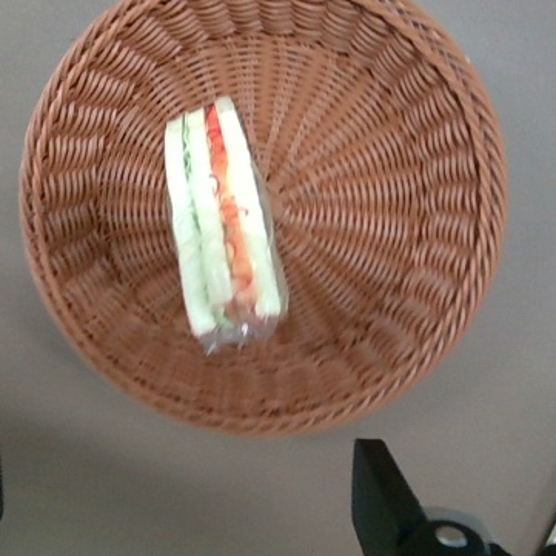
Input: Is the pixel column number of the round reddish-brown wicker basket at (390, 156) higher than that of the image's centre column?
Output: Yes.
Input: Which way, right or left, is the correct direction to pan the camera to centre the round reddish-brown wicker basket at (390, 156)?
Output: Right.
